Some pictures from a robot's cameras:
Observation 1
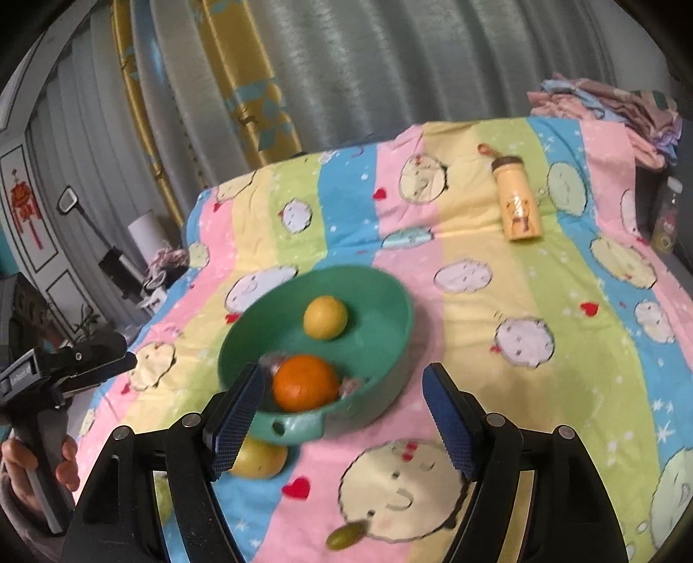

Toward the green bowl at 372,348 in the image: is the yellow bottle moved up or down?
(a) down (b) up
a
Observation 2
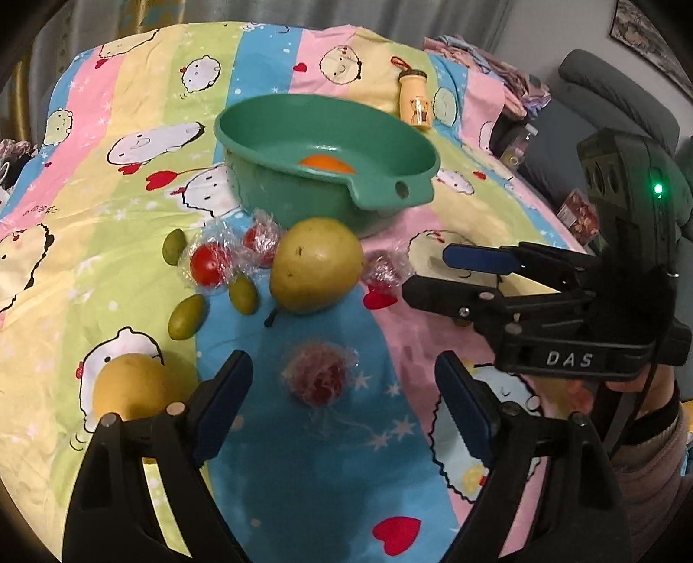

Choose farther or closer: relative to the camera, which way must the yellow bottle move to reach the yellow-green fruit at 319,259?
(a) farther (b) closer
b
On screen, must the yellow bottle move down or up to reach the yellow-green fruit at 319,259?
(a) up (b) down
b
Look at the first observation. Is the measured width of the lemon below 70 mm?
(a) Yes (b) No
a
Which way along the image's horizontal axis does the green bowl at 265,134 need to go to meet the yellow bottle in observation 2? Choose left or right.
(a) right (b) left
a
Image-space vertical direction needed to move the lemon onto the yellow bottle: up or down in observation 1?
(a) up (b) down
a
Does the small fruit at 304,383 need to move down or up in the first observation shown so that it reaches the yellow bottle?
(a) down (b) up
b
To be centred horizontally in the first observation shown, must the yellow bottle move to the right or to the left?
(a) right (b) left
b
